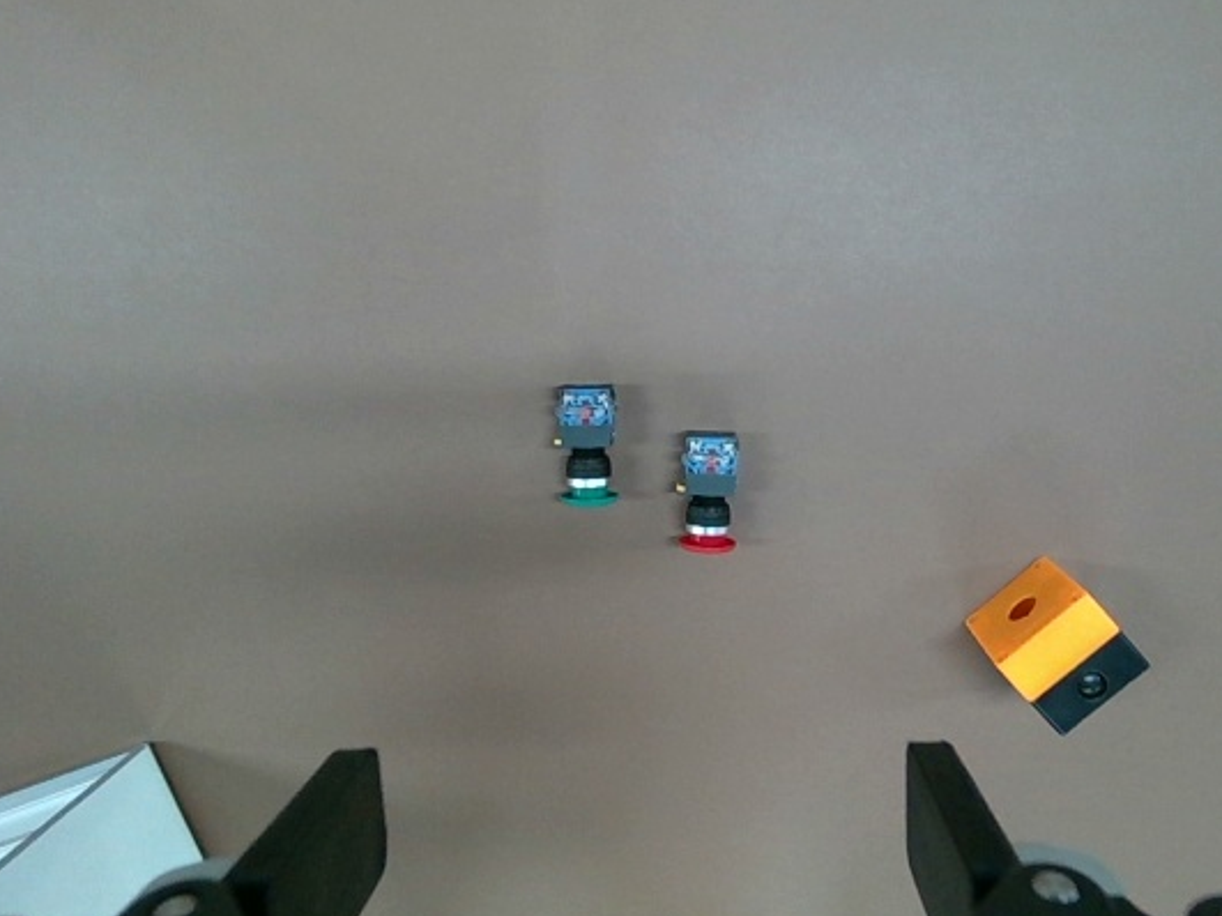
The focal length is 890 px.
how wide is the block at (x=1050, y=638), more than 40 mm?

Yes

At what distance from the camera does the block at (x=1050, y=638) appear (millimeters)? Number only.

542

